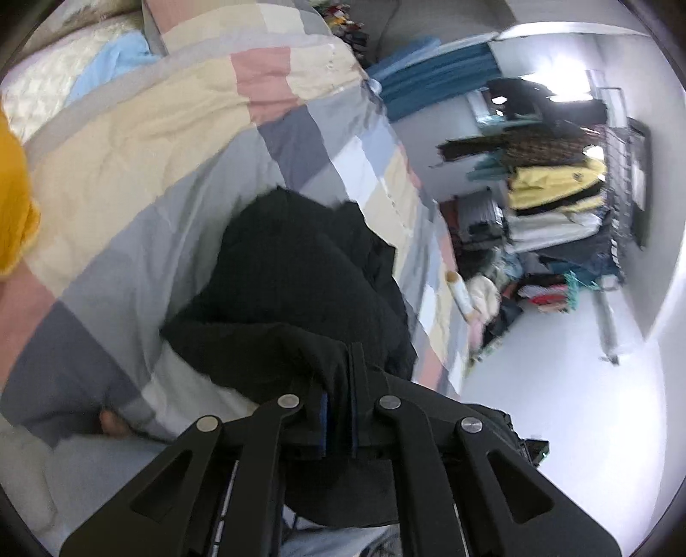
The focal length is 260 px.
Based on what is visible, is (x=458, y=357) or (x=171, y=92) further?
(x=458, y=357)

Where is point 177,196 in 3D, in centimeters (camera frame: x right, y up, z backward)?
(-20.7, 10.9, -27.6)

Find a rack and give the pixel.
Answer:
(619, 171)

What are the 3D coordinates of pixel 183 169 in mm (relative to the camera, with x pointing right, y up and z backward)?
(-208, 149, -281)

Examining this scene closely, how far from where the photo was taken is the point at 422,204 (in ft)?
3.191

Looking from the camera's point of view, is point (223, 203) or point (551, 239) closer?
point (223, 203)

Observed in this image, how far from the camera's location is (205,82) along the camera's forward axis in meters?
0.276

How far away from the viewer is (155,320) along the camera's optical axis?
0.243 m

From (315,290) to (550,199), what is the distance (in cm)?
148.8

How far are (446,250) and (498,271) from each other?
1272mm

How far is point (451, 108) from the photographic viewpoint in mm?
1685

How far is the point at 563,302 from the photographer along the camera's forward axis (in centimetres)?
158.0

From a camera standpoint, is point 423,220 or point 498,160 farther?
point 498,160

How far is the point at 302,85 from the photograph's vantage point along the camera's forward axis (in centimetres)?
48.5

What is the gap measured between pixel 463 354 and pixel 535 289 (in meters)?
1.095

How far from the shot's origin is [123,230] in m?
0.220

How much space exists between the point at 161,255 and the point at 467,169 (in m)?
2.493

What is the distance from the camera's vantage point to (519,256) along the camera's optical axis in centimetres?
199.4
